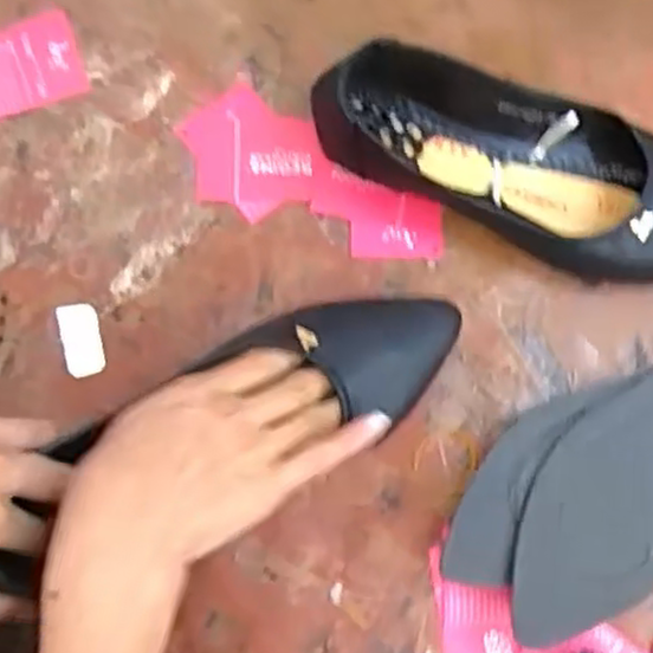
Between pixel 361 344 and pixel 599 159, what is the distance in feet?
0.610

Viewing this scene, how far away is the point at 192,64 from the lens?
1.728 feet

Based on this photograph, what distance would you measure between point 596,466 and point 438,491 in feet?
0.281

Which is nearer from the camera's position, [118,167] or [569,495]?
[569,495]

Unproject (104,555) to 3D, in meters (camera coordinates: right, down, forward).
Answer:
(-0.091, 0.094, 0.358)

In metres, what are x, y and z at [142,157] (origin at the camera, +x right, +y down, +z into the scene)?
(-0.109, -0.100, 0.513)

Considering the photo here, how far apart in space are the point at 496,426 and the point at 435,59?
20.3 cm

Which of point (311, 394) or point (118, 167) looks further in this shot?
point (118, 167)

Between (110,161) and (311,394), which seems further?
(110,161)

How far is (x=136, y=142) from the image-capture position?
0.516 meters

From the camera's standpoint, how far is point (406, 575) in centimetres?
45.1

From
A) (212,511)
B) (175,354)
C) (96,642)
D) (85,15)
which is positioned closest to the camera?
(96,642)

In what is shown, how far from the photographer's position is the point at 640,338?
471 mm

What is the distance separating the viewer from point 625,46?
531mm

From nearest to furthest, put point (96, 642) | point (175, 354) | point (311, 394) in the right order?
point (96, 642) < point (311, 394) < point (175, 354)

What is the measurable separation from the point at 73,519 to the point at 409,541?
17.9 centimetres

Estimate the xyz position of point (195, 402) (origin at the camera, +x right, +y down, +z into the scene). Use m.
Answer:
(-0.062, 0.036, 0.410)

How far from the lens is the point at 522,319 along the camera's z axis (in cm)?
48.5

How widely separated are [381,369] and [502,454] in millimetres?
81

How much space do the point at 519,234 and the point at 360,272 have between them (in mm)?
95

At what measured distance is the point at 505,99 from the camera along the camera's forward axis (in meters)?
0.478

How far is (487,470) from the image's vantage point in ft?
1.508

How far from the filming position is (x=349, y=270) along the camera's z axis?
1.616 ft
